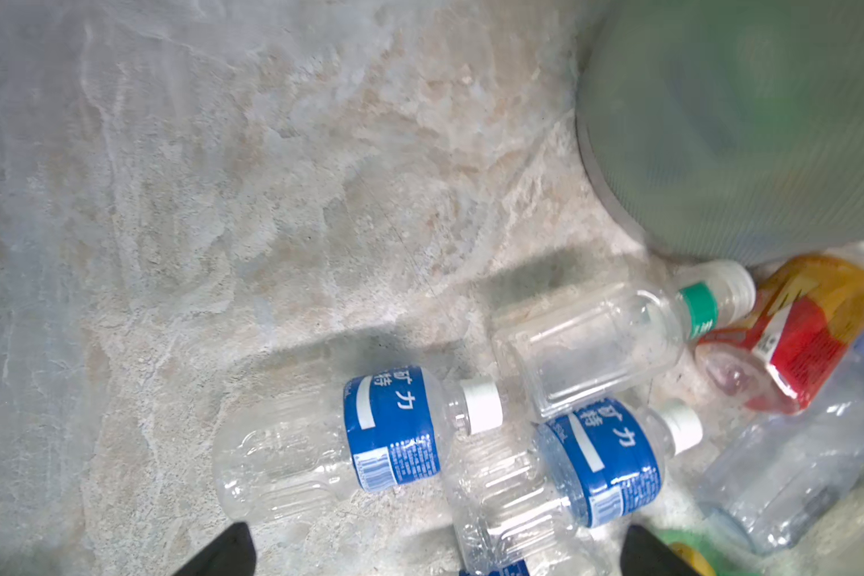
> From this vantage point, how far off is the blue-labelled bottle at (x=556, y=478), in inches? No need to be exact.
I'd estimate 10 inches.
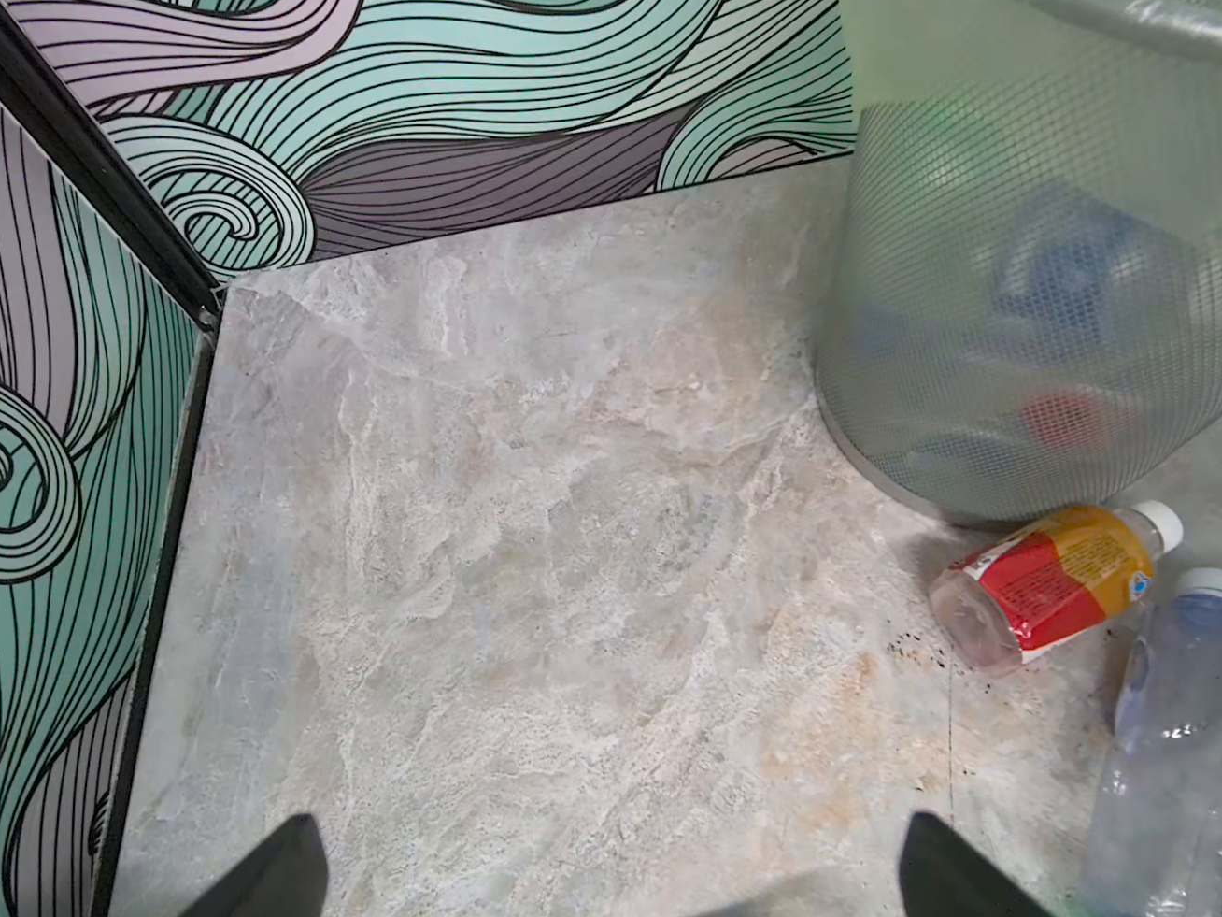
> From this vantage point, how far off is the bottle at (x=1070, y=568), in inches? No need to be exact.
I'd estimate 13 inches.
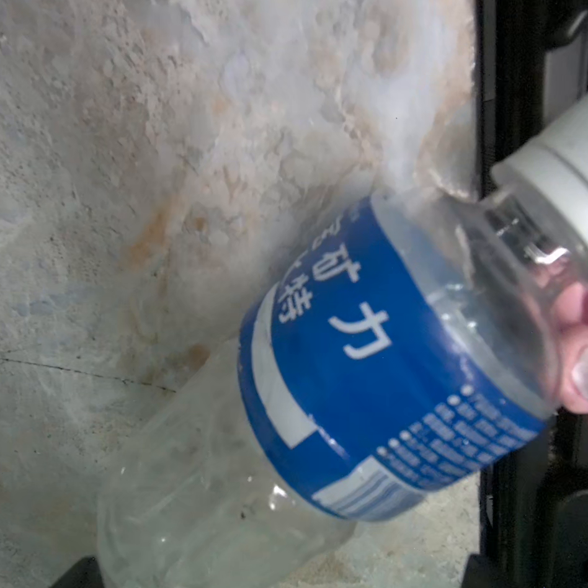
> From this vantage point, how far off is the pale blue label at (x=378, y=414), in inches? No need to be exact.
I'd estimate 3 inches.
